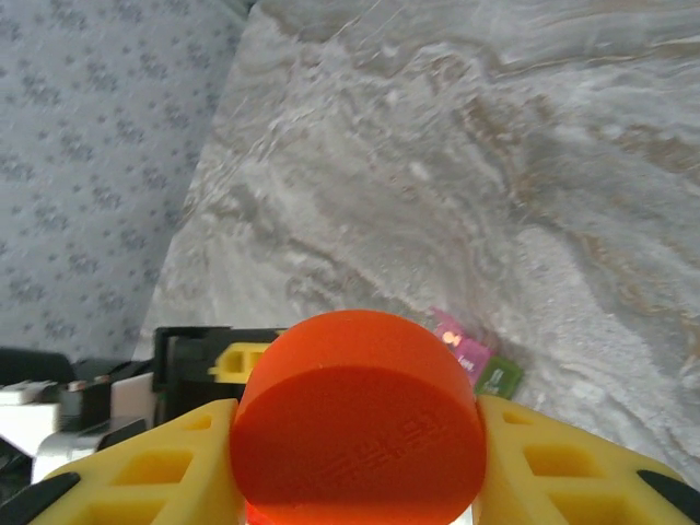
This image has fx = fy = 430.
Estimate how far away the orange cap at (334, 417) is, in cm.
8.0
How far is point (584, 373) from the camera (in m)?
0.349
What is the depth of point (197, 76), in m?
0.770
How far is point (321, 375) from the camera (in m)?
0.075
